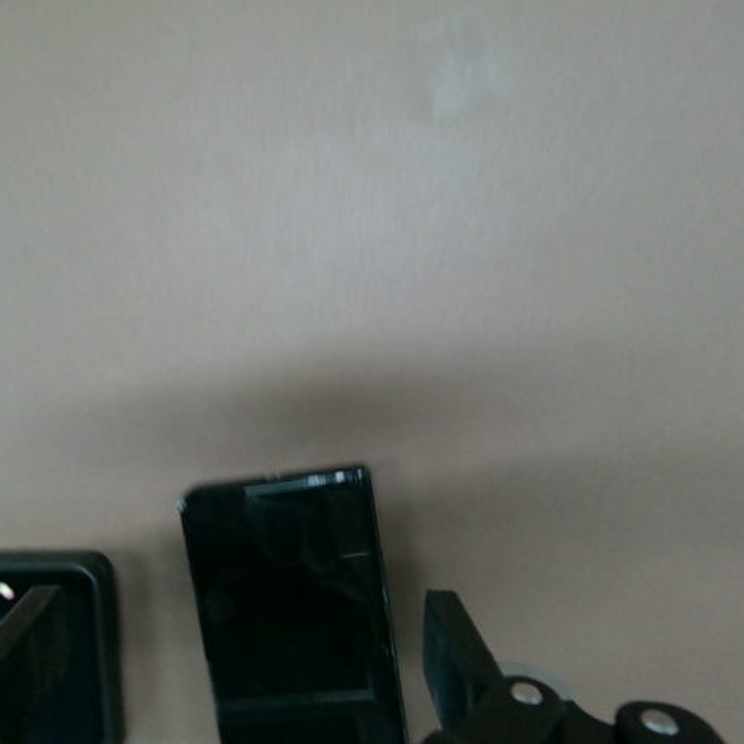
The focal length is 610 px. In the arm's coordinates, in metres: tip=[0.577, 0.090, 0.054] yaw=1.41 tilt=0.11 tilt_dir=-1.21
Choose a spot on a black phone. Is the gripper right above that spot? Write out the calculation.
Black phone: at (285, 548)
Spot straight below the gripper: (270, 527)
Gap right in the picture ~ 0.005 m
Gap up in the picture ~ -0.008 m
Picture right, in the arm's axes = (cos(yaw), sin(yaw)) = (cos(1.41), sin(1.41)) = (0.160, 0.987)
Picture up, in the arm's axes = (-sin(yaw), cos(yaw)) = (-0.987, 0.160)
Move = gap right * picture right + gap up * picture up = 0.005 * (0.160, 0.987) + (-0.008) * (-0.987, 0.160) = (0.009, 0.004) m
Goal = tip + move = (0.577, 0.090) + (0.009, 0.004) = (0.586, 0.094) m
Length of the move = sqrt(0.009**2 + 0.004**2) = 0.010 m
Lined up (within 0.02 m)? 0.010 < 0.02, so yes
